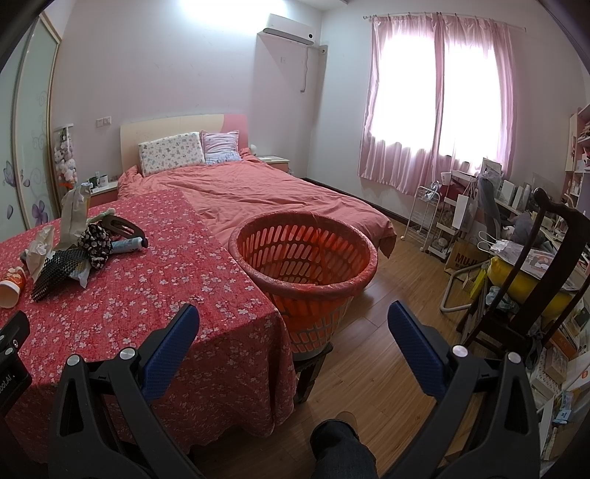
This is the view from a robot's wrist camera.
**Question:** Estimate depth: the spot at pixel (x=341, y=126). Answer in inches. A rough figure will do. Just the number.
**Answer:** 107

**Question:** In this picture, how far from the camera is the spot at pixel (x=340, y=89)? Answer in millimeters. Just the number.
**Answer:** 2534

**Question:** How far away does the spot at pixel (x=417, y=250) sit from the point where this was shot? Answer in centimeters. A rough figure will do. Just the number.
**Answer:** 190

